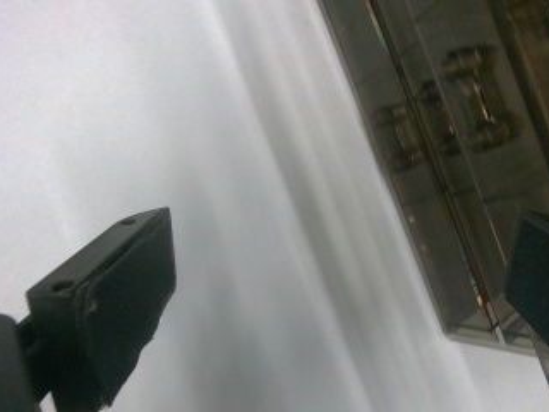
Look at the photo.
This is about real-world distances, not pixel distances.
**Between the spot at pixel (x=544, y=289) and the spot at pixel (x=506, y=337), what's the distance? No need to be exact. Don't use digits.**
Twelve centimetres

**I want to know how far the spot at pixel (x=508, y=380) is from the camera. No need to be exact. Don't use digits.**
Twenty-two centimetres

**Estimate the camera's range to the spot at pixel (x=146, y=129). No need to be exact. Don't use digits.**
Seventeen centimetres

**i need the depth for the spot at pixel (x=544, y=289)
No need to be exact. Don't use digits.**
Eight centimetres

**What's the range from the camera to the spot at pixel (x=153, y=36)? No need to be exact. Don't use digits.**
Seventeen centimetres

